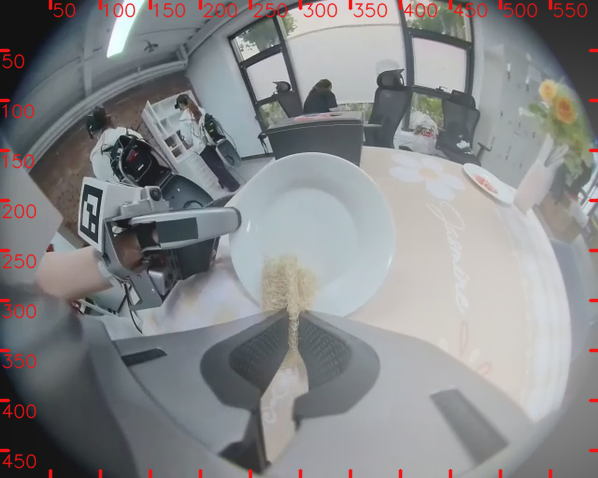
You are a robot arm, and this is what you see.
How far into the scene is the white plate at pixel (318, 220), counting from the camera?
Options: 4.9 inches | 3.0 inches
4.9 inches

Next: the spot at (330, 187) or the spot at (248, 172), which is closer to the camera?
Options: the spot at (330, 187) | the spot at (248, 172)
the spot at (330, 187)

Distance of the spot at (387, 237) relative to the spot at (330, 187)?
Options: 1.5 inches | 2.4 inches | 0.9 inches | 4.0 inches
2.4 inches

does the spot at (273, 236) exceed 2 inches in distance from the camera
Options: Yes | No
Yes

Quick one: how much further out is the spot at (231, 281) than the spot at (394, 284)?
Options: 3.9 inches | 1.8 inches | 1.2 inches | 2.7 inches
1.8 inches

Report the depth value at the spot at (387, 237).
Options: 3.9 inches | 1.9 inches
3.9 inches

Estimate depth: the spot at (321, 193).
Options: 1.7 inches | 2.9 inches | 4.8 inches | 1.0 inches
4.8 inches

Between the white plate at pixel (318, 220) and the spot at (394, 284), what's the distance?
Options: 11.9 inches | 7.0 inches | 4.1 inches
4.1 inches

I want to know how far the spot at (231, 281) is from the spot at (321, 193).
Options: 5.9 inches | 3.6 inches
5.9 inches

